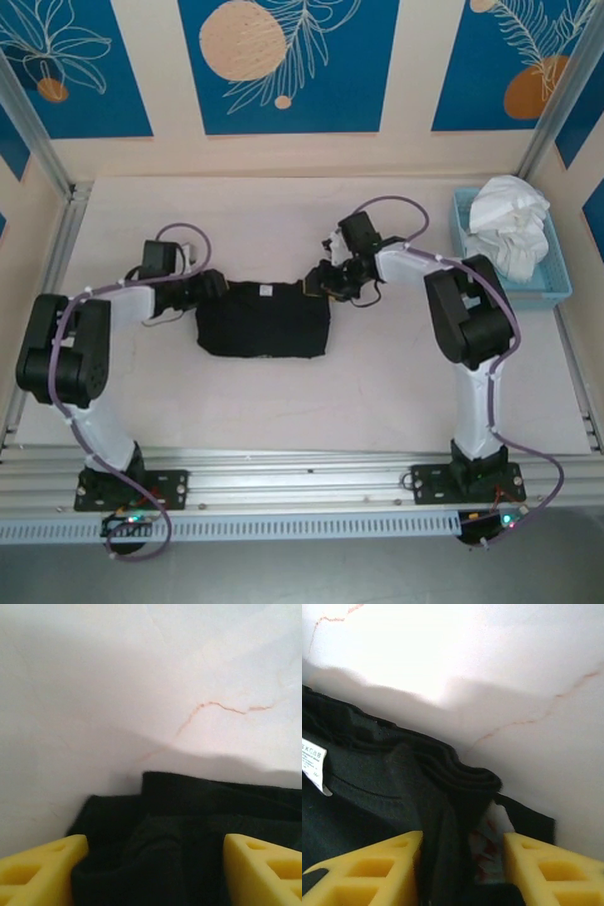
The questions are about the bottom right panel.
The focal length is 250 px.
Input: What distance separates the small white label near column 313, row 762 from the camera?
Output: 5.4 inches, roughly.
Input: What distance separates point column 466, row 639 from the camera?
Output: 3.9 inches, roughly.
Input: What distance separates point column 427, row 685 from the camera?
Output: 4.7 inches, roughly.
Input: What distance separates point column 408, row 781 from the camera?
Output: 3.9 inches, roughly.
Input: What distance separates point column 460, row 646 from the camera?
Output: 4.0 inches, roughly.
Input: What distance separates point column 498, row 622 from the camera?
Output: 3.5 inches, roughly.
